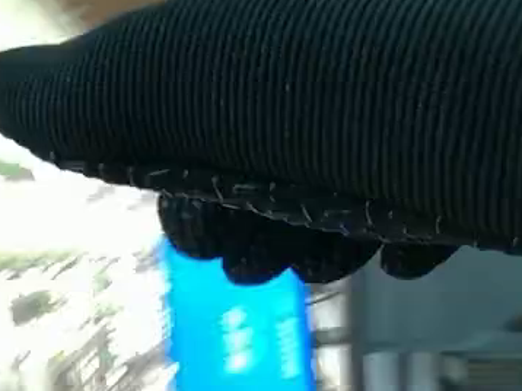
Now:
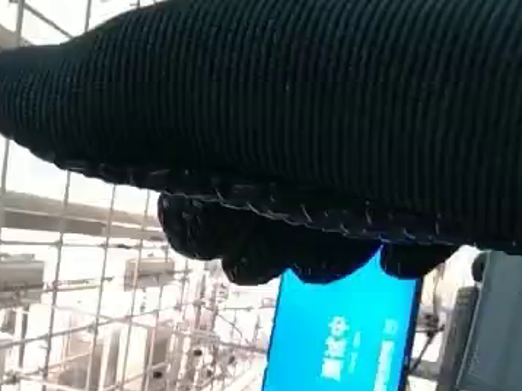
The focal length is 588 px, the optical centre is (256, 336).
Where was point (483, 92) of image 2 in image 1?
on the gripper
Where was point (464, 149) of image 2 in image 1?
on the gripper
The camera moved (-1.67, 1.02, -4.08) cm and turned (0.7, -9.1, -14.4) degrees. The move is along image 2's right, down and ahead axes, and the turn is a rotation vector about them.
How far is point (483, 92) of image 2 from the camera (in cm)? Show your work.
In image 1: it moves with the camera, so can't triangulate
Estimated depth ≈ 5.6 cm
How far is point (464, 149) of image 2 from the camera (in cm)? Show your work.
In image 1: it moves with the camera, so can't triangulate
Estimated depth ≈ 5.8 cm
